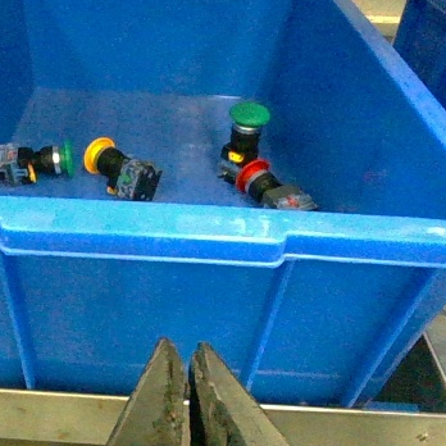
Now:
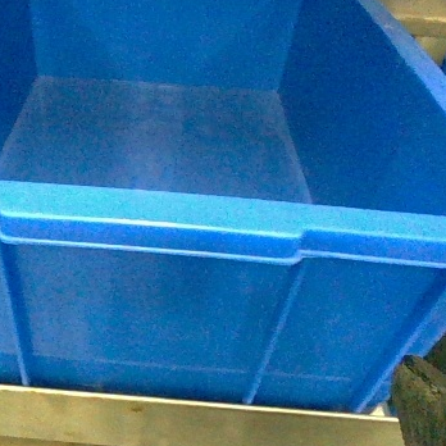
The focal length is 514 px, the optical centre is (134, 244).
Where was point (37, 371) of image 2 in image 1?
[40, 374]
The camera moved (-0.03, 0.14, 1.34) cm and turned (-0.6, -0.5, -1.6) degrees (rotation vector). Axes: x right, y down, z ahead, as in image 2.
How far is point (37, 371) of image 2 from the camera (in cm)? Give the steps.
In image 1: (40, 374)
Lens distortion: small
With the camera's turn undone = (40, 374) rotated by (0.6, 0.5, 1.6) degrees = (41, 365)
Shift in y = 365 - 371 = -6 px, too small to triangulate
Depth ~ 29.3 cm
